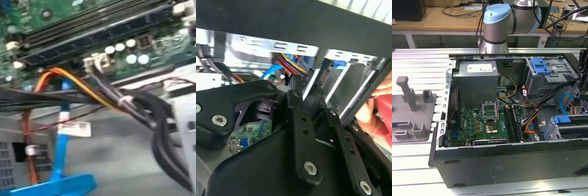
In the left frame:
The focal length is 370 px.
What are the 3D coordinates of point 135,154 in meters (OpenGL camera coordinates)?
(0.032, -0.051, -0.343)

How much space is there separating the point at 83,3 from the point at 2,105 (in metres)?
0.12

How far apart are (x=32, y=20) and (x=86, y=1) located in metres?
0.06

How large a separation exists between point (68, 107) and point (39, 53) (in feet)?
0.19

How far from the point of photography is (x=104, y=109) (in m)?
0.35

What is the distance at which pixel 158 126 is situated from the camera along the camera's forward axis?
0.787 feet

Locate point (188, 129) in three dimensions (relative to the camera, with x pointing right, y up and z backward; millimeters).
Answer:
(39, -14, -173)

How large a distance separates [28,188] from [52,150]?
6.19 inches

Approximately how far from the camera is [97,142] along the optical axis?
1.155ft

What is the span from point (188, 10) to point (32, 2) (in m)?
0.14

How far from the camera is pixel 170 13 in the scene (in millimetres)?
316

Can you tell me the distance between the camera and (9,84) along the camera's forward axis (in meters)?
0.36

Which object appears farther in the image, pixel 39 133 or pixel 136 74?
pixel 136 74

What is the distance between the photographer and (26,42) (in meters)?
0.35

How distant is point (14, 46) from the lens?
1.133ft

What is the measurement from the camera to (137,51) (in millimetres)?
332

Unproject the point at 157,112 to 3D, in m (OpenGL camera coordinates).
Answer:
(0.037, -0.010, -0.253)

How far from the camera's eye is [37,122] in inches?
12.79

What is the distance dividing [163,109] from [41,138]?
10.9 centimetres

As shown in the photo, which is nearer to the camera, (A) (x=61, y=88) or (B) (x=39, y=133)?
(B) (x=39, y=133)
